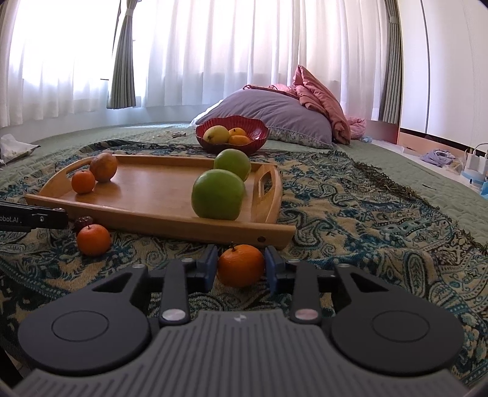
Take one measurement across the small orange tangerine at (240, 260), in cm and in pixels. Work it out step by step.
Actual span ≈ 2.6 cm
Opposite edges: (240, 244), (240, 288)
Span in the image = 288 - 244 = 44 px
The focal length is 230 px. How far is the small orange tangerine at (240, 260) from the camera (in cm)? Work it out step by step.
Distance = focal length * actual span / span in the image = 230 * 2.6 / 44 = 13.6 cm
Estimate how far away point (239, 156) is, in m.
0.340
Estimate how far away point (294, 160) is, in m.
0.549
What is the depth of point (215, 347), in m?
0.045
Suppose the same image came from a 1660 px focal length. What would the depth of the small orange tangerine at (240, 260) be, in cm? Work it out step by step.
Distance = focal length * actual span / span in the image = 1660 * 2.6 / 44 = 98.1 cm
